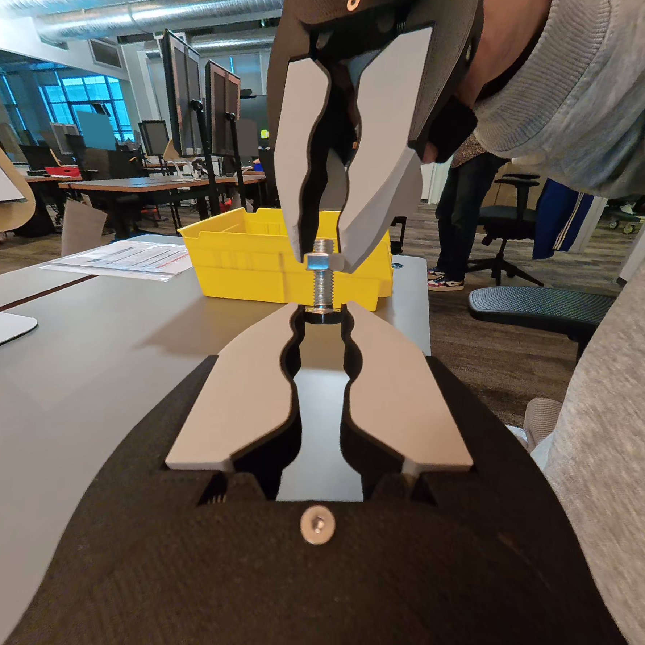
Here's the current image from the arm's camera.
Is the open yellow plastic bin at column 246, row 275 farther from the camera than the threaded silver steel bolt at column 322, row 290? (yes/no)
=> Yes.
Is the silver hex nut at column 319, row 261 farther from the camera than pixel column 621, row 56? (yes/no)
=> No.
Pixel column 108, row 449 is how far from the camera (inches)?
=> 8.6 inches.
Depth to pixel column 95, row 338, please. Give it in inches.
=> 13.8 inches.
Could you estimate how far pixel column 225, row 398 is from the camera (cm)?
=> 7.9 centimetres.
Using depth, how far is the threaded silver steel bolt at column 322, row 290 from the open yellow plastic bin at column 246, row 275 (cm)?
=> 31.3 centimetres.
